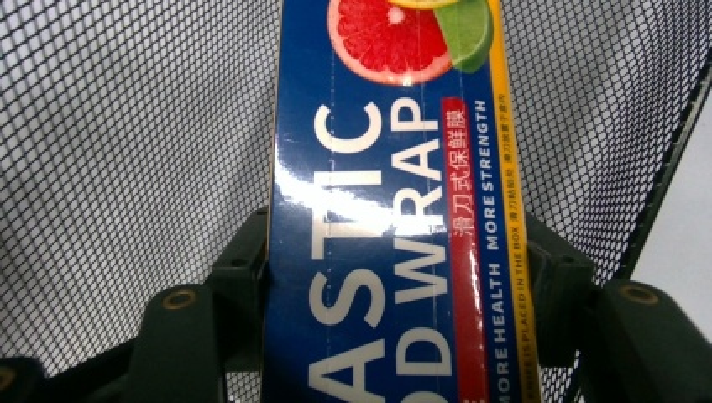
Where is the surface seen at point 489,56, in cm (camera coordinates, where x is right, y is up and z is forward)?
(3.0, 3.3, 8.2)

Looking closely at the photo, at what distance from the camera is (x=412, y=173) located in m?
0.078

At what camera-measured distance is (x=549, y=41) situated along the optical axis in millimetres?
172

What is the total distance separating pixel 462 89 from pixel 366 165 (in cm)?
2.7

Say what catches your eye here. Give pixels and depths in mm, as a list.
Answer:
- box (395, 220): 76 mm

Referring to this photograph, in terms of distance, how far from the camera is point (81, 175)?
225 mm

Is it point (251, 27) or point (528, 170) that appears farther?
point (251, 27)

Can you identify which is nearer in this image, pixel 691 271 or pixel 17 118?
pixel 691 271

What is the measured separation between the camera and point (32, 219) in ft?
0.754

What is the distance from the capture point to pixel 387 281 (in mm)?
74

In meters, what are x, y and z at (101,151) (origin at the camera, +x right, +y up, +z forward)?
(-0.156, 0.030, 0.223)

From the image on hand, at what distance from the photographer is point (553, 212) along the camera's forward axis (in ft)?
0.555

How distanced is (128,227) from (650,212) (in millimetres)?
249

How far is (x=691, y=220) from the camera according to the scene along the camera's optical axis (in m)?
0.157

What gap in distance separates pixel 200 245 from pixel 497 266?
0.581 ft

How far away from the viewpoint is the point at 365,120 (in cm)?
8.1

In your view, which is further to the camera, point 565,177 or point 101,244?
point 101,244

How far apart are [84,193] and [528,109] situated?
25.7cm
